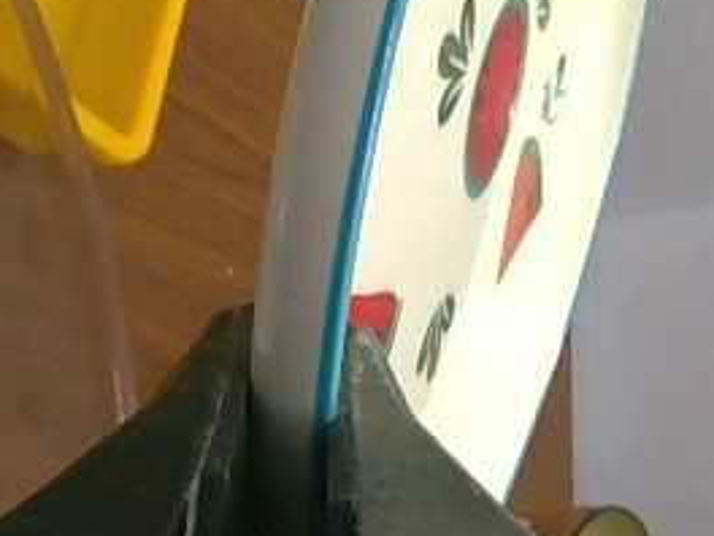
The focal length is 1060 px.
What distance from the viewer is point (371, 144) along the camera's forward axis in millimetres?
101

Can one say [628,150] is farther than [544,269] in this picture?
Yes

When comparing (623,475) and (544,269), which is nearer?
(544,269)

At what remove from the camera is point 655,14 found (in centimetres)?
77.7

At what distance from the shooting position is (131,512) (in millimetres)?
83

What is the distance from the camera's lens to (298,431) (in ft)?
0.35

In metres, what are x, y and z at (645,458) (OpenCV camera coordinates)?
(0.278, 0.182, 1.038)

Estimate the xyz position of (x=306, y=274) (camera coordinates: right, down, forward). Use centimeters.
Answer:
(-0.5, 0.0, 10.3)

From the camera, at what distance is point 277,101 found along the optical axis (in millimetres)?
671

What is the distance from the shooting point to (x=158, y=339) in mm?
554

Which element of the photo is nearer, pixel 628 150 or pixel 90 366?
pixel 90 366

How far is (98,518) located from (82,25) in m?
0.48

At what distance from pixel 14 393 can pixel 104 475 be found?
1.320 ft

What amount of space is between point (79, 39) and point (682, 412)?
729 millimetres

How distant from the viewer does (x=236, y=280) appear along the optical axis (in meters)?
0.61

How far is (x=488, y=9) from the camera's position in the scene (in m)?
0.17

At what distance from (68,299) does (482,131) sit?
1.160 ft

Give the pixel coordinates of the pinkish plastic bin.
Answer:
[17, 47]
